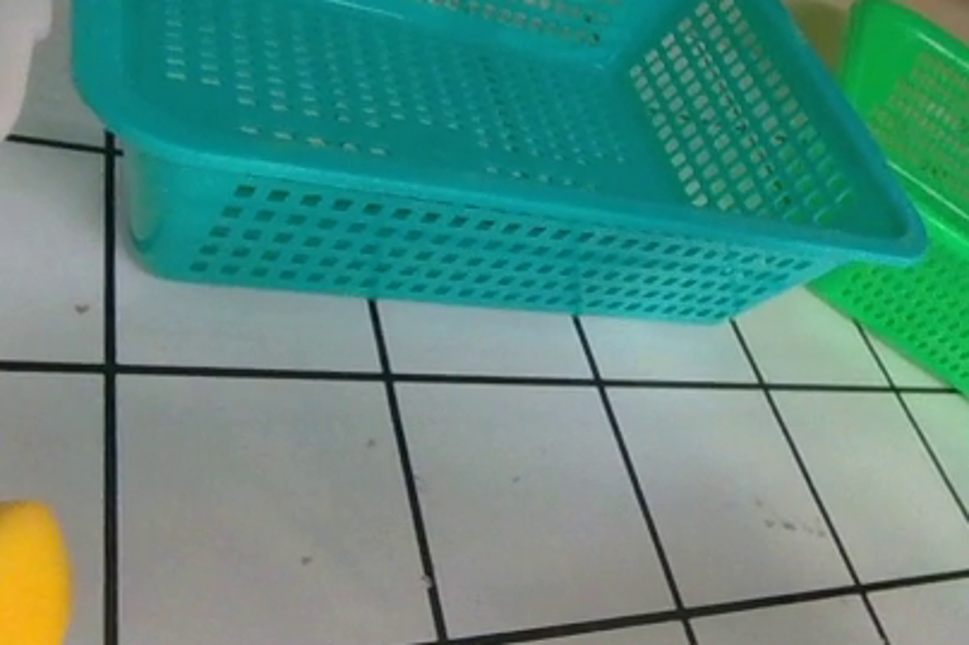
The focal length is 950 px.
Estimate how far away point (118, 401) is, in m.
0.304
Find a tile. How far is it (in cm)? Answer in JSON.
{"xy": [536, 526], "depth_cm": 34.8}
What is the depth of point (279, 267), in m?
0.339
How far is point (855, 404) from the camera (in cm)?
48.8
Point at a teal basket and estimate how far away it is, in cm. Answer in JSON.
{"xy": [396, 56], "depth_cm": 50.0}
